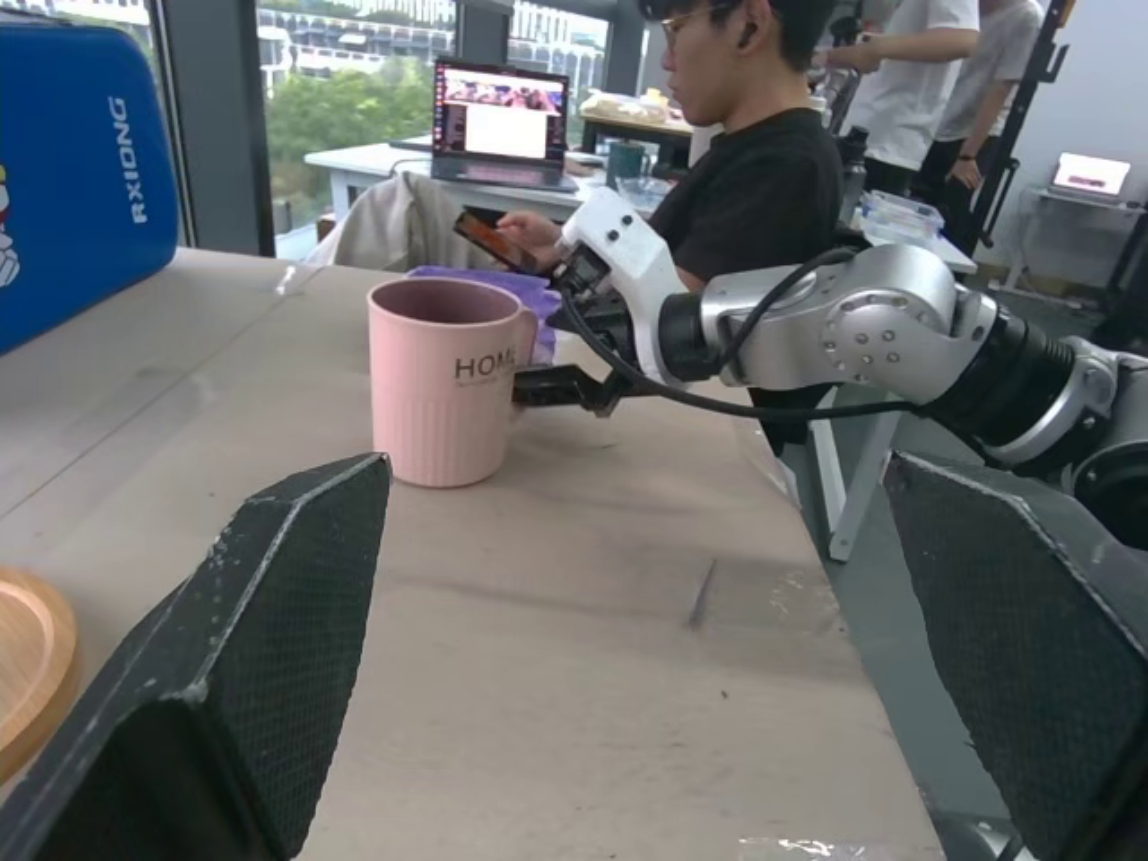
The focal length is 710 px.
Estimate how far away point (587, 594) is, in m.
0.311
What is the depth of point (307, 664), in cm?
7.2
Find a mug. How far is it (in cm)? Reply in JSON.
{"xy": [452, 339], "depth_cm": 33.1}
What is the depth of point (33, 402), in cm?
40.1
